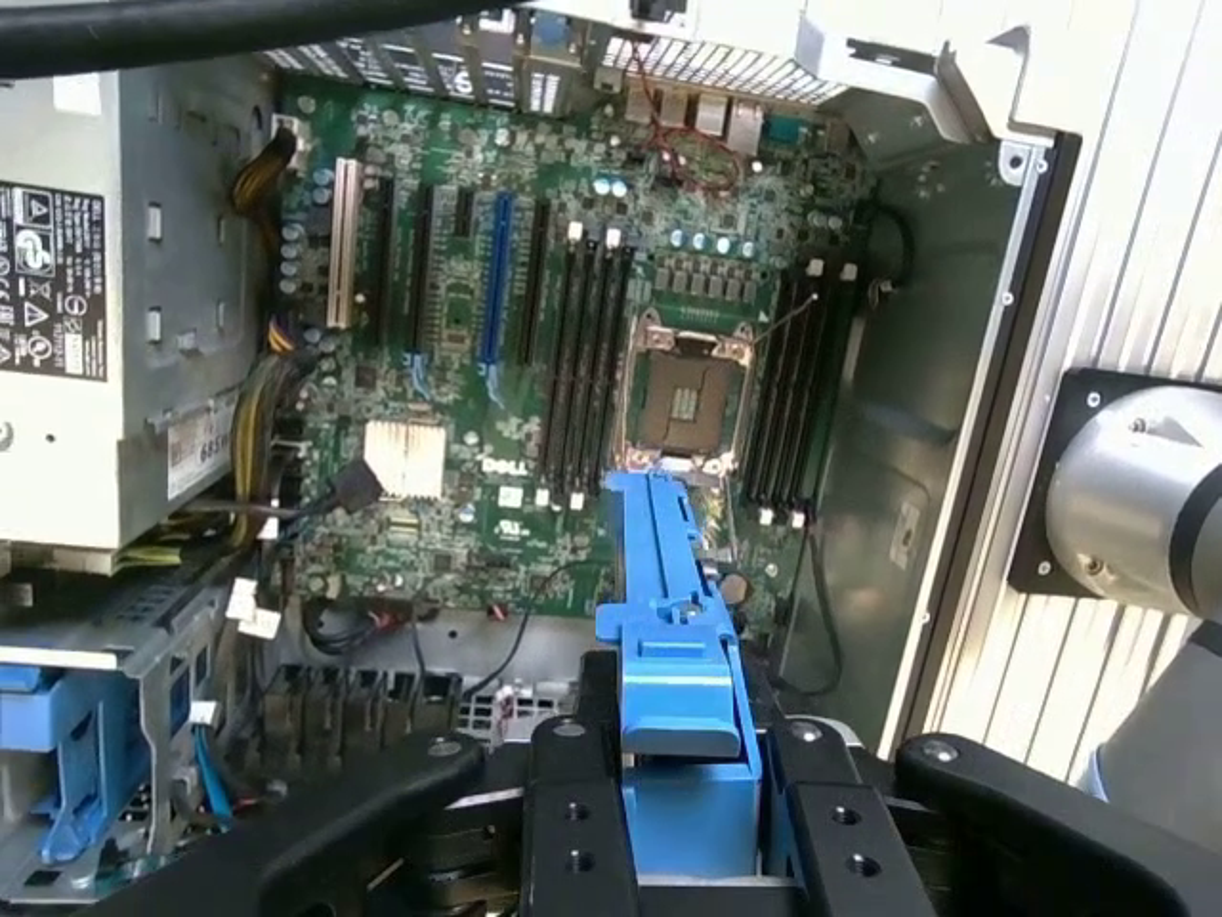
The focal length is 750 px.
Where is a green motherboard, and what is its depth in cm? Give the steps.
Location: (524, 247)
Edges: (546, 613), (578, 117)
Span in pixels = sqrt((578 - 546)^2 + (613 - 117)^2) = 497 px
Real span: about 29.0 cm
Distance = focal length * real span / span in pixels = 750 * 29.0 / 497 = 43.8 cm
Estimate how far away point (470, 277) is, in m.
0.42
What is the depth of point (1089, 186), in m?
0.46
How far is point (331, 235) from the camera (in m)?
0.39
